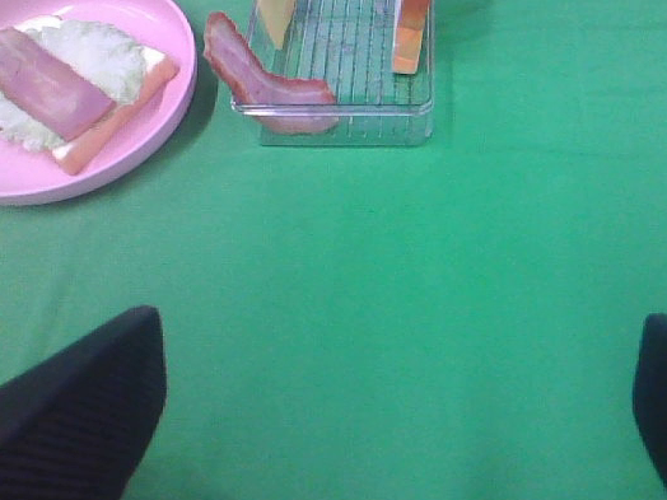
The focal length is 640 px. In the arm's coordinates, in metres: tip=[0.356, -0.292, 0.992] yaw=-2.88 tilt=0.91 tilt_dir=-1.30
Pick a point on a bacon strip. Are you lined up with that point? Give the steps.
Bacon strip: pixel (36, 80)
Going straight down, the gripper lands at: (400, 497)
Offset right in the picture ≈ -0.250 m
Offset up in the picture ≈ 0.261 m
Picture right, in the arm's axes = (cos(yaw), sin(yaw)) = (cos(-2.88), sin(-2.88)) = (-0.966, -0.259)
Picture up, in the arm's axes = (-sin(yaw), cos(yaw)) = (0.259, -0.966)
Move = offset right × picture right + offset up × picture up = -0.250 × (-0.966, -0.259) + 0.261 × (0.259, -0.966) = (0.309, -0.187) m
Target = tip + move = (0.356, -0.292) + (0.309, -0.187) = (0.665, -0.479) m
Distance to move = √(0.309² + (-0.187)²) = 0.361 m
Lined up (within 0.02 m)? 0.361 ≥ 0.02, so no
